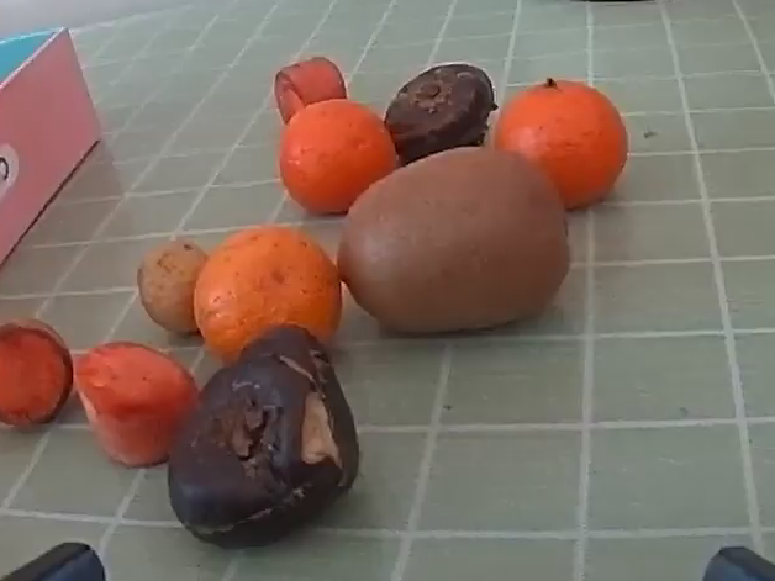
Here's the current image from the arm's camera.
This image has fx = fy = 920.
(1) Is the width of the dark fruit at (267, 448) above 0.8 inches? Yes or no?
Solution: Yes.
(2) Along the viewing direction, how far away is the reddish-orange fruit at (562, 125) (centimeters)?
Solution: 26.5 centimeters.
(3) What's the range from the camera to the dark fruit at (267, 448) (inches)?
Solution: 7.3 inches.
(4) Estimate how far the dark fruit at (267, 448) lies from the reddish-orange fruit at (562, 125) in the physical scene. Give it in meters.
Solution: 0.138 meters.
